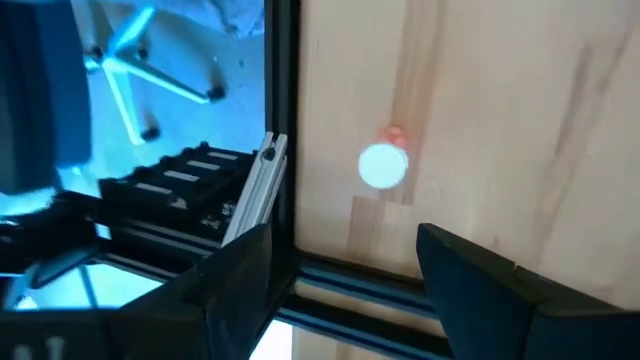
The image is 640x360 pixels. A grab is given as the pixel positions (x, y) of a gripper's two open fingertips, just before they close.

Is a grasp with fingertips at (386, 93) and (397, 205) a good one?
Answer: Yes

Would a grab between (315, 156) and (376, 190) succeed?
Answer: No

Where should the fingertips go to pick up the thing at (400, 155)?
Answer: [[356, 134], [424, 170]]

